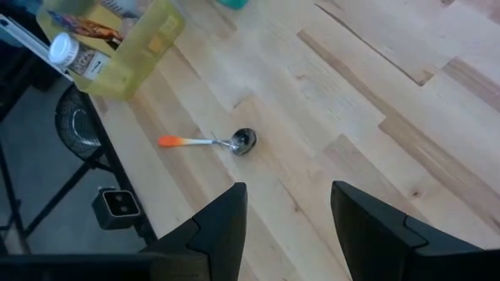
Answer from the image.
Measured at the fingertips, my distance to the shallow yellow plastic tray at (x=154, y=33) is 0.392 m.
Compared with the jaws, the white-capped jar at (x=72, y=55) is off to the left.
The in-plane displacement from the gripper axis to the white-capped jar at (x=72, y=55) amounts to 0.271 m left and 0.047 m up.
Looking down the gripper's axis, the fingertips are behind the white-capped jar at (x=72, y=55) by 0.288 m.
